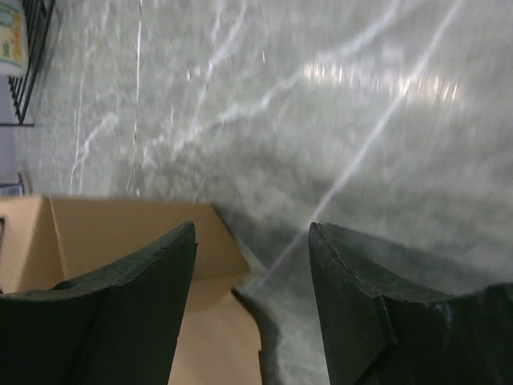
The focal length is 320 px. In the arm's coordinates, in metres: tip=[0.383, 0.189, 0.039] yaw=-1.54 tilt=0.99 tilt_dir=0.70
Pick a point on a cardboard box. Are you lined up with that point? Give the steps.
Cardboard box: at (49, 248)
Going straight down, the gripper lands at: (284, 220)
Offset right in the image ≈ -0.054 m
Offset up in the image ≈ -0.004 m
Image right, in the arm's axes = (cos(yaw), sin(yaw)) = (cos(-1.54), sin(-1.54)) = (0.031, -1.000)
Image up, in the arm's axes = (-sin(yaw), cos(yaw)) = (1.000, 0.031)
Move = offset right × image right + offset up × image up = -0.054 × (0.031, -1.000) + (-0.004) × (1.000, 0.031) = (-0.006, 0.054) m
Target = tip + move = (0.383, 0.189) + (-0.006, 0.054) = (0.377, 0.243) m
Distance to move = √((-0.006)² + 0.054²) = 0.054 m
Lined up (within 0.02 m)? 0.054 ≥ 0.02, so no
